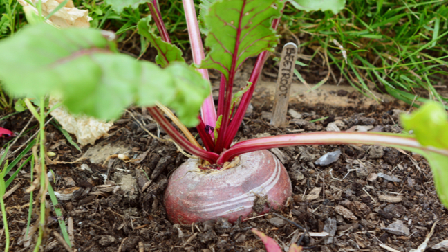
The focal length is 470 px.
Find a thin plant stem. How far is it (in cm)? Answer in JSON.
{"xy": [180, 138], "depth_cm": 29.1}
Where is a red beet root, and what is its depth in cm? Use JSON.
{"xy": [227, 189], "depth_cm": 30.4}
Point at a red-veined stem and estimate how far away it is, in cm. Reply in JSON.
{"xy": [247, 94], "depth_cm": 32.3}
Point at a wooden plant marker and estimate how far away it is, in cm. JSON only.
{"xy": [284, 84], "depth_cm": 40.1}
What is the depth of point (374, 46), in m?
0.473
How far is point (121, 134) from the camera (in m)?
0.409
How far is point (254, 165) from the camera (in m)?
0.316
